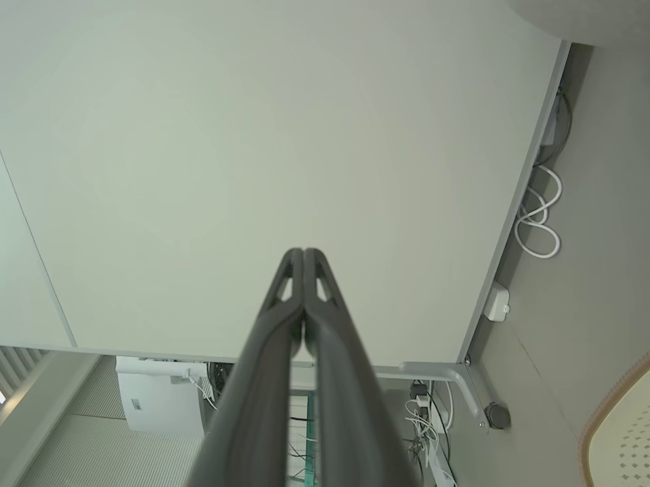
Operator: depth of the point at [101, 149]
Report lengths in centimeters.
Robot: Approx. 66.4 centimeters
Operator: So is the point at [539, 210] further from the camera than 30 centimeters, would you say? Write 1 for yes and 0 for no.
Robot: 1
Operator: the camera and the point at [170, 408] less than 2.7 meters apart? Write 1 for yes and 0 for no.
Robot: 1
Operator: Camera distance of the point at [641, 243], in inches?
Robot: Approx. 20.9 inches
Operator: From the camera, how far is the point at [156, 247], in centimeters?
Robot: Approx. 79.1 centimeters
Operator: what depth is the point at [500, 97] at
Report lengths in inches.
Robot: Approx. 25.5 inches
